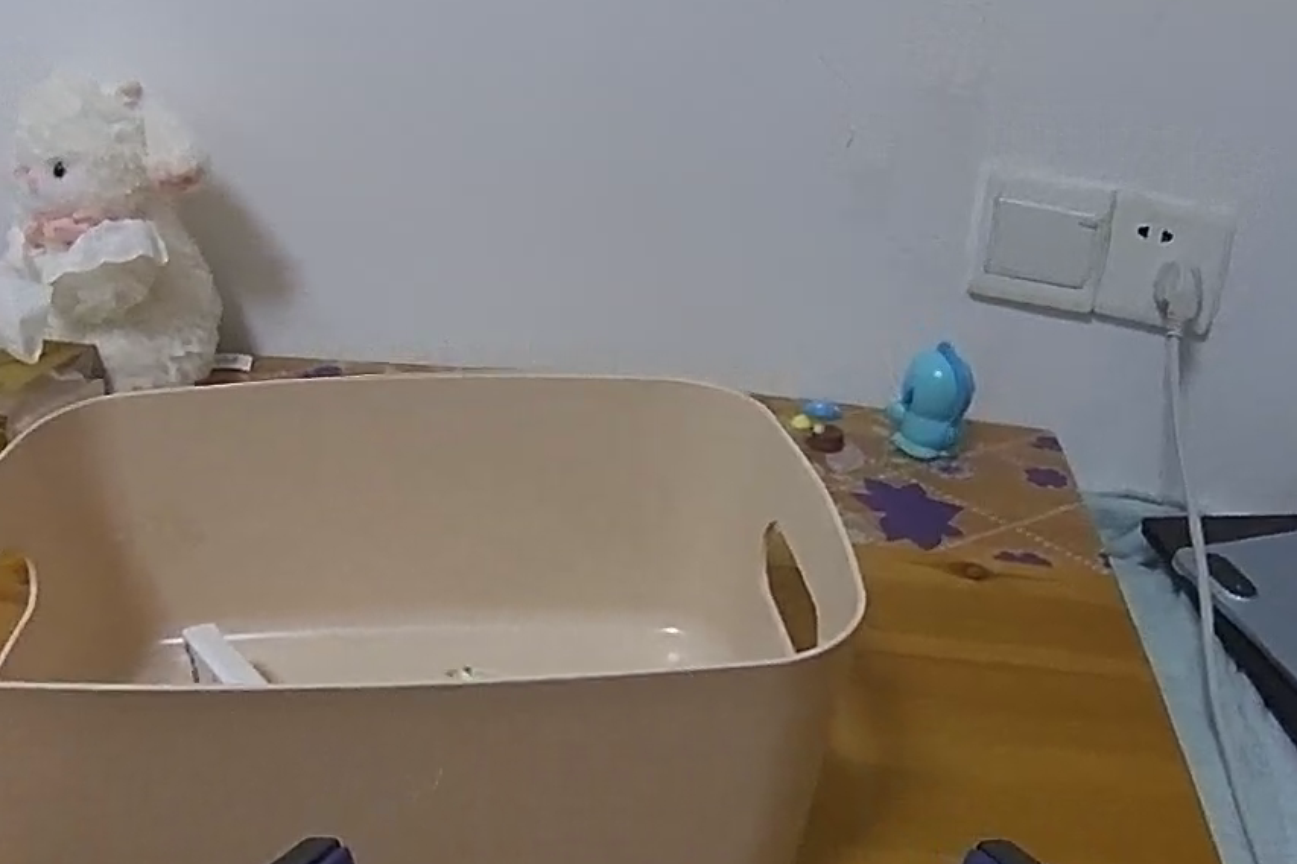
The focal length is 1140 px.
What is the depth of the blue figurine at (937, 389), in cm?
72.5
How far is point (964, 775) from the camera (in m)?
0.445
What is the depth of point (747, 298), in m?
0.740
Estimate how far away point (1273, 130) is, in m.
0.630
